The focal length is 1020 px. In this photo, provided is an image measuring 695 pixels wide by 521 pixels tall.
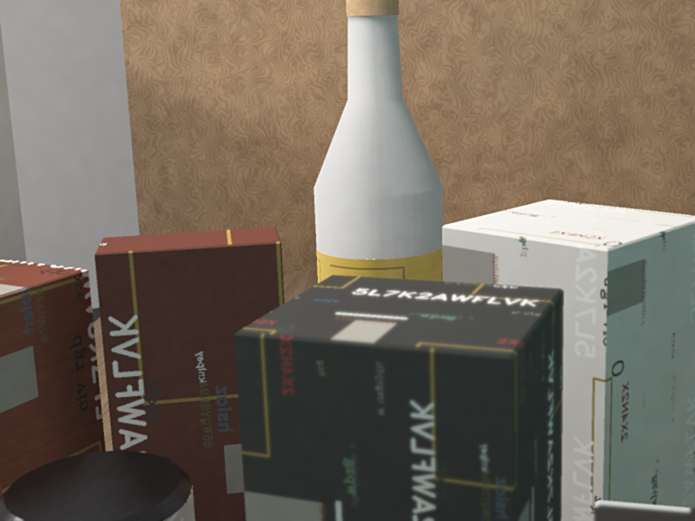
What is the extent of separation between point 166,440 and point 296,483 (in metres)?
0.237

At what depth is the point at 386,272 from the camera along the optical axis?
22.79 inches

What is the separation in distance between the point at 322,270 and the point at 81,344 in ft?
0.507

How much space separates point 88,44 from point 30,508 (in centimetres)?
305.4

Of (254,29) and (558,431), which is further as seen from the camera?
(254,29)

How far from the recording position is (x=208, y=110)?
1.173m

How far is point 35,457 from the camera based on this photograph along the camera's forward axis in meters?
0.487

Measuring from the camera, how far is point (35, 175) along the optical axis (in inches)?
126.31

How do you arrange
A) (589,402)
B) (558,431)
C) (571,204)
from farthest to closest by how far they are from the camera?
(571,204), (589,402), (558,431)

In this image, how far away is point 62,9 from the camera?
3.177 m

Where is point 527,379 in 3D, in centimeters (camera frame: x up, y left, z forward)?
(-3.0, -4.6, 25.9)

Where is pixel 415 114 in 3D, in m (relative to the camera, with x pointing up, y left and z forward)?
(0.164, -0.077, 1.151)

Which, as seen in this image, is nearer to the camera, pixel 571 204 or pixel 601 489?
pixel 601 489

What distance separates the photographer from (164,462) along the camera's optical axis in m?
0.412

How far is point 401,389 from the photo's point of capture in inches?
10.00

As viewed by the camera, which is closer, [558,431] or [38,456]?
[558,431]

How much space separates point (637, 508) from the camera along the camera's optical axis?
0.202 meters

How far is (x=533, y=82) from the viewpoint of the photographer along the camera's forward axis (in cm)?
113.1

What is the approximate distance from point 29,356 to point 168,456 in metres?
0.082

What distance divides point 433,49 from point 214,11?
0.815 feet

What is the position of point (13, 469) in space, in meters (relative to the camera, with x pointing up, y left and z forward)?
(-0.097, 0.155, 0.476)

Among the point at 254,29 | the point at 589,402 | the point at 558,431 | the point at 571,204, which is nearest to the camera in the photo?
the point at 558,431

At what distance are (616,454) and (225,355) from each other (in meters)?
0.190
